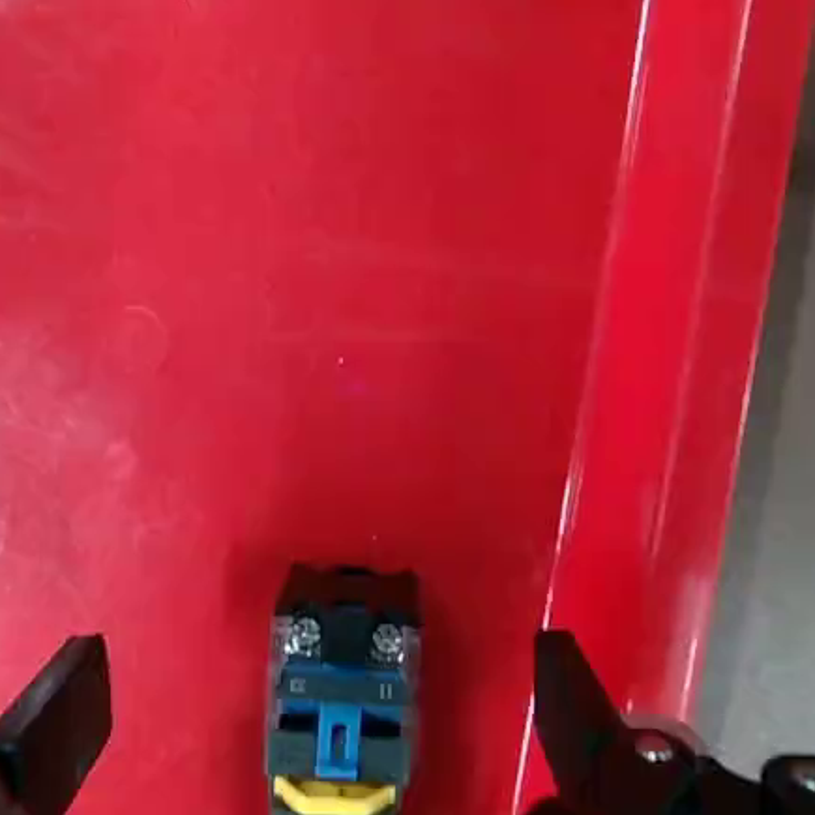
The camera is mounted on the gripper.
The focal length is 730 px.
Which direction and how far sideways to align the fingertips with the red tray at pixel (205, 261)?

left by 3.0 cm

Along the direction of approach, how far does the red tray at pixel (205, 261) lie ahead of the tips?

2.7 cm

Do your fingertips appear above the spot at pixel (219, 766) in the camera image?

yes

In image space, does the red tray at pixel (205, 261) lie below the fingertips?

no

